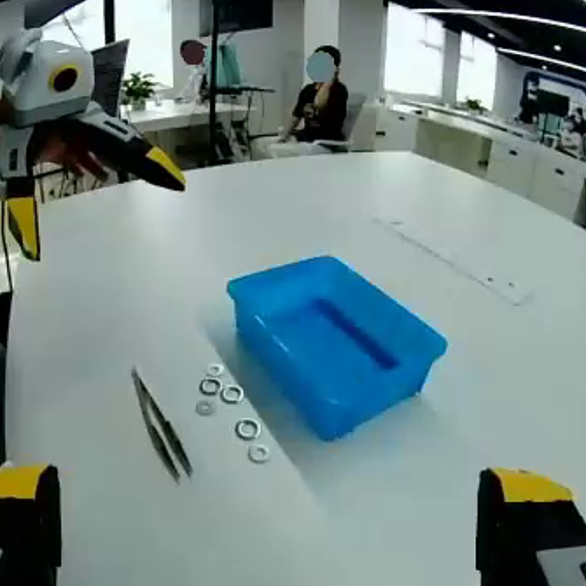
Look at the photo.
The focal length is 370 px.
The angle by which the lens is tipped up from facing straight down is 56°.
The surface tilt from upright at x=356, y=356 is 88°.
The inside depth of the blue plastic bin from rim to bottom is 0.051m.
